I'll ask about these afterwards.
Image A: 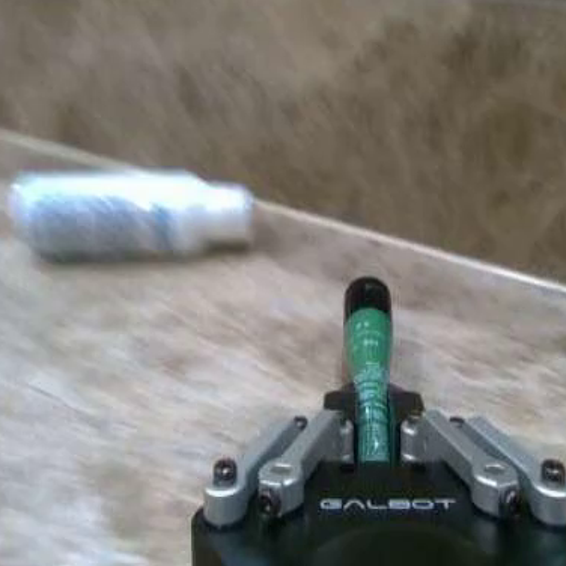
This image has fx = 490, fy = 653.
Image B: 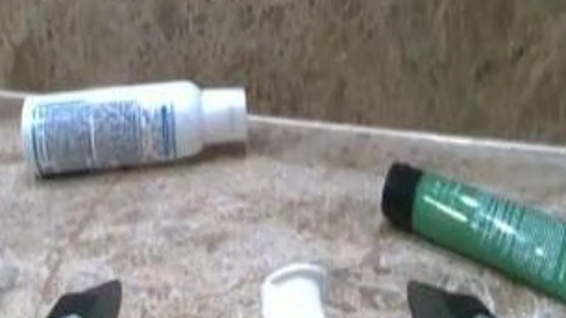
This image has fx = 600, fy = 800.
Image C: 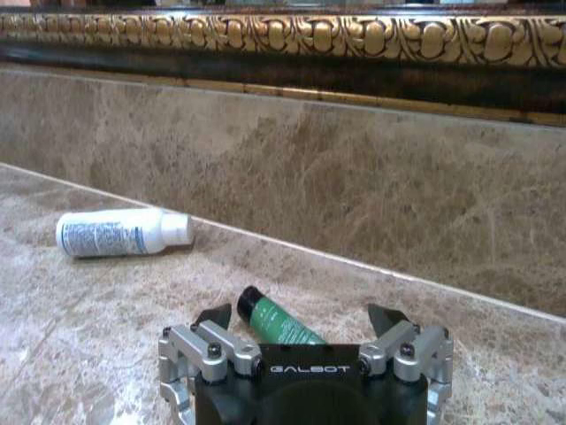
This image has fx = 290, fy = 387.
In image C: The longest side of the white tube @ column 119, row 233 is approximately 14 cm.
